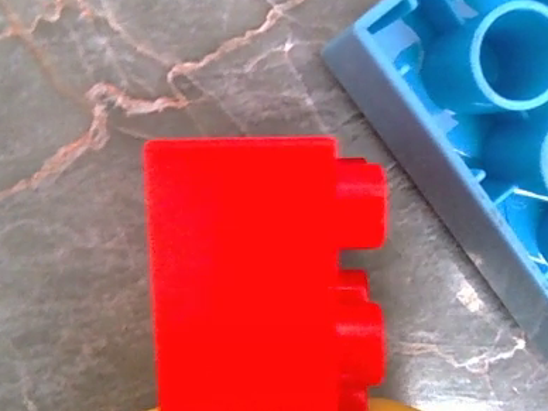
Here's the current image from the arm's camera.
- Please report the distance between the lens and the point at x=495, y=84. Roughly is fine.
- 8 cm
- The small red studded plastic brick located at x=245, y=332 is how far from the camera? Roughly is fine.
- 6 cm
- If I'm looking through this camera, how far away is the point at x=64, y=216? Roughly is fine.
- 8 cm
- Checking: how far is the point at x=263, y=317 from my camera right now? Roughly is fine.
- 6 cm
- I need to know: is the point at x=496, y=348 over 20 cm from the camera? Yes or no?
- no
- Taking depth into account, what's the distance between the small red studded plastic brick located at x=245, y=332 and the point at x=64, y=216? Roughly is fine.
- 4 cm
